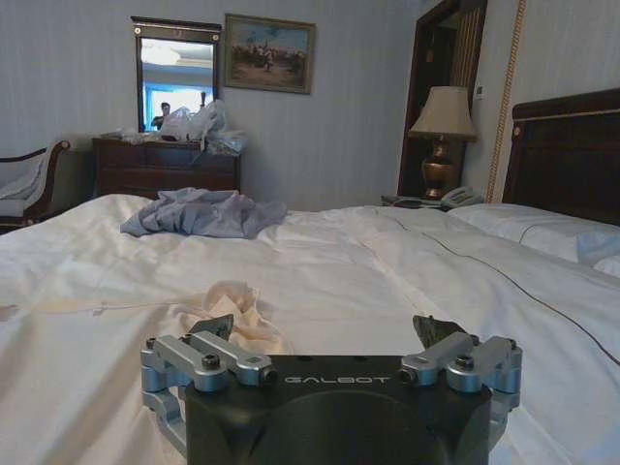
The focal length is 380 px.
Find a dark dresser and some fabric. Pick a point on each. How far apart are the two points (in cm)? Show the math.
Dark dresser: at (145, 169), depth ~ 308.6 cm
Fabric: at (201, 212), depth ~ 122.0 cm
Gap across the image ~ 107.5 cm
Depth gap = 308.6 - 122.0 = 186.6 cm
Total distance = sqrt(gap across the image**2 + depth gap**2) = sqrt(107.5**2 + 186.6**2) = 215.4 cm
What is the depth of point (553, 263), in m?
0.842
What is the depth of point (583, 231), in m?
1.295
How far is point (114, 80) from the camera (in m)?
3.349
